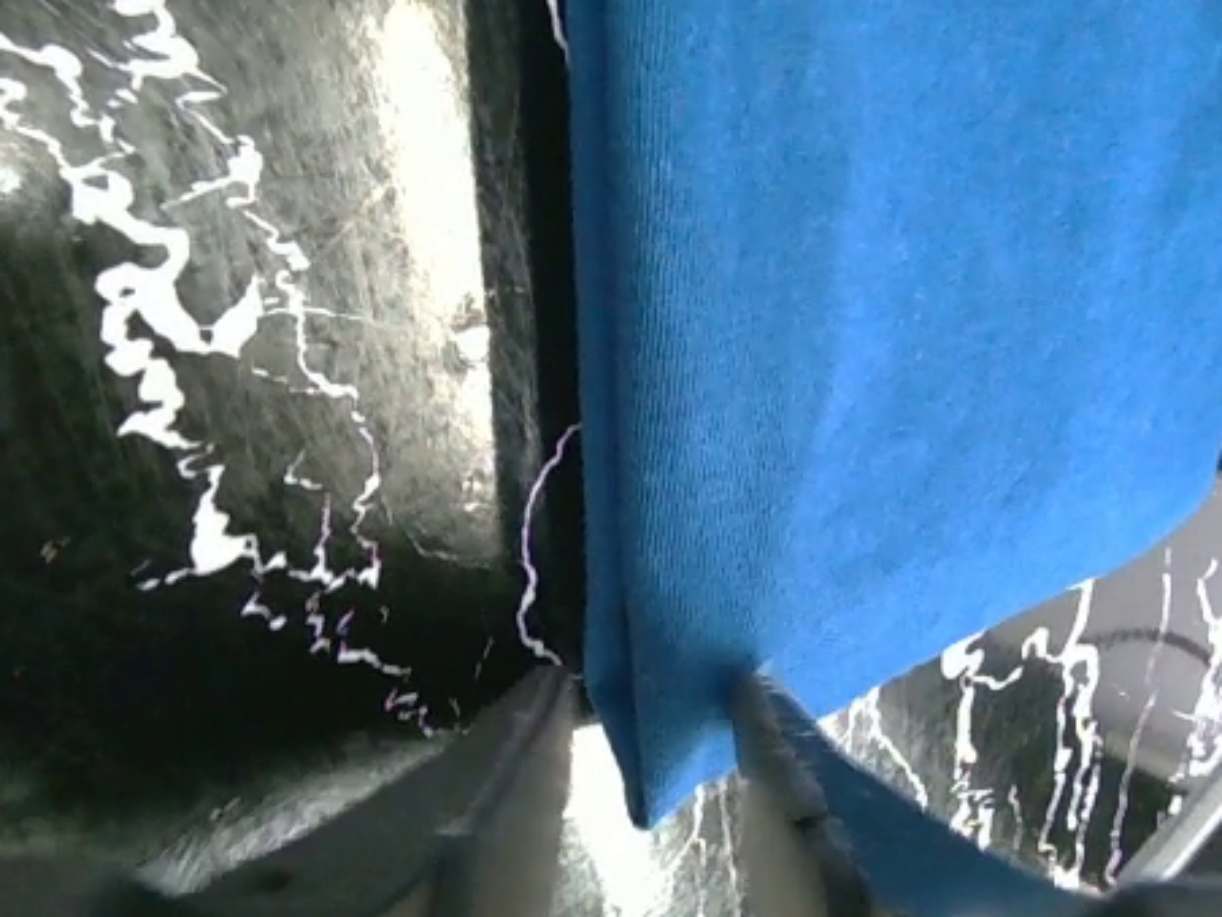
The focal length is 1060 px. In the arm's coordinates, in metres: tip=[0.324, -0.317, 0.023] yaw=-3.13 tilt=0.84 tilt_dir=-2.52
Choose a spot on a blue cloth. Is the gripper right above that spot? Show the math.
Blue cloth: at (958, 198)
Going straight down, the gripper lands at: (644, 703)
Error right in the image ≈ 0.058 m
Error up in the image ≈ 0.065 m
Image right, in the arm's axes = (cos(yaw), sin(yaw)) = (cos(-3.13), sin(-3.13)) = (-1.000, -0.012)
Image up, in the arm's axes = (-sin(yaw), cos(yaw)) = (0.012, -1.000)
Move = error right · image right + error up · image up = 0.058 · (-1.000, -0.012) + 0.065 · (0.012, -1.000) = (-0.057, -0.066) m
Target = tip + move = (0.324, -0.317) + (-0.057, -0.066) = (0.267, -0.383) m
Length of the move = √((-0.057)² + (-0.066)²) = 0.087 m
Lined up (within 0.02 m)? 0.087 ≥ 0.02, so no
